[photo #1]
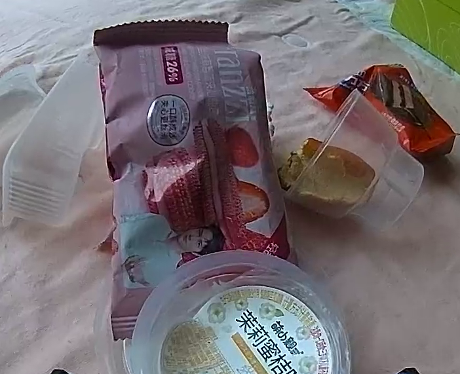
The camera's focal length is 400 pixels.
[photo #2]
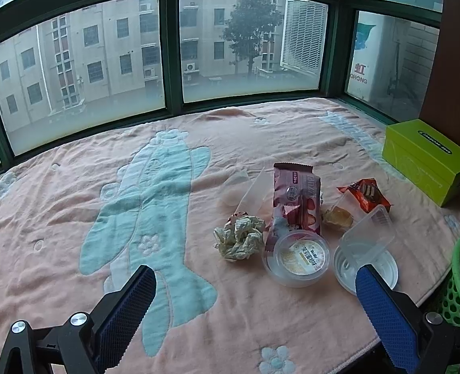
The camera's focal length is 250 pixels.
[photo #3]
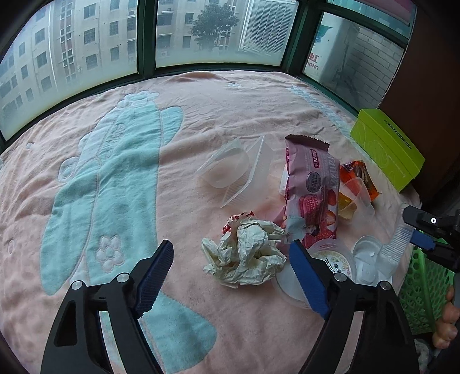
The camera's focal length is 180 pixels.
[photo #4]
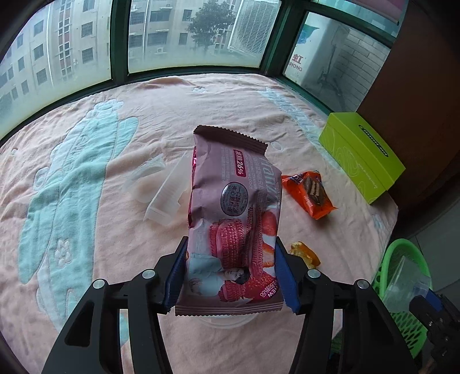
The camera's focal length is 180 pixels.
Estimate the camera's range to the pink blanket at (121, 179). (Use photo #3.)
19.7 cm
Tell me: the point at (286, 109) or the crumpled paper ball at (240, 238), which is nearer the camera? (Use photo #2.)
The crumpled paper ball at (240, 238)
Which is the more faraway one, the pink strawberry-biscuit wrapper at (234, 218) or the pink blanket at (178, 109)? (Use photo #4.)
The pink blanket
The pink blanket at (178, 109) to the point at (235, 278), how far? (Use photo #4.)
35.7 cm
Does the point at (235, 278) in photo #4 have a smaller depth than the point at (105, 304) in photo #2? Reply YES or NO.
NO
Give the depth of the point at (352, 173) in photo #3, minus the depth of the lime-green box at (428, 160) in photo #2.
-13.8 cm
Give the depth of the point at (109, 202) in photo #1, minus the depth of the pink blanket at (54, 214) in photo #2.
-19.9 cm
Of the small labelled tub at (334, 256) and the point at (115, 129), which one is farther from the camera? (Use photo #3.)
The point at (115, 129)
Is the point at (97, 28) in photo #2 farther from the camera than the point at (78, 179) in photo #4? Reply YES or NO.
YES
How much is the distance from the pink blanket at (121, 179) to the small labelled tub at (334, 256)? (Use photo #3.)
25.9 cm
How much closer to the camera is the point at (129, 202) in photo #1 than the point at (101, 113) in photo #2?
52.2 cm
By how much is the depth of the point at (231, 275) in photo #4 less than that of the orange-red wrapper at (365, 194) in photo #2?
26.6 cm
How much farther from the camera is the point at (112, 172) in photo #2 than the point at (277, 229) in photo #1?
34.0 cm
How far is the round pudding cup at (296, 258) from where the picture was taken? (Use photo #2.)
28.5 cm
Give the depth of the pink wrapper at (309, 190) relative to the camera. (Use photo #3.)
15.8 cm
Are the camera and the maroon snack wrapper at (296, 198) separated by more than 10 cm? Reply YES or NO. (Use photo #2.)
YES
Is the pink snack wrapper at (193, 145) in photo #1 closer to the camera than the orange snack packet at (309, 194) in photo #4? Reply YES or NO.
YES
